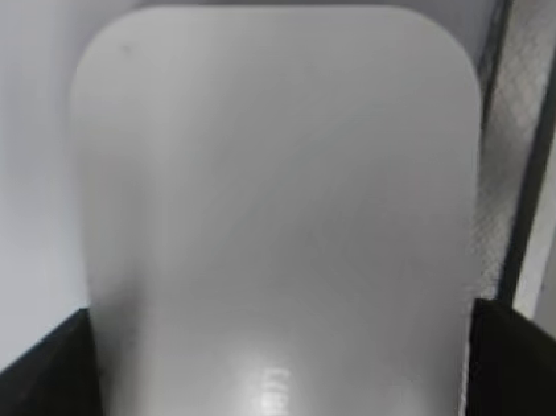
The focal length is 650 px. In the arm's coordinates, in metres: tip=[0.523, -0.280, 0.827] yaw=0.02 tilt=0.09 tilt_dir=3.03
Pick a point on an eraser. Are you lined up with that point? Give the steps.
Eraser: at (279, 276)
Going straight down, the gripper lands at: (287, 347)
Gap right in the picture: about -0.001 m
Gap up in the picture: about 0.022 m
Picture right, in the arm's axes = (cos(yaw), sin(yaw)) = (cos(0.02), sin(0.02)) = (1.000, 0.020)
Picture up, in the arm's axes = (-sin(yaw), cos(yaw)) = (-0.020, 1.000)
Move = gap right * picture right + gap up * picture up = -0.001 * (1.000, 0.020) + 0.022 * (-0.020, 1.000) = (-0.001, 0.022) m
Goal = tip + move = (0.523, -0.280) + (-0.001, 0.022) = (0.522, -0.258) m
Length of the move = sqrt((-0.001)^2 + 0.022^2) = 0.022 m
Lined up (within 0.02 m)? 0.022 >= 0.02, so no
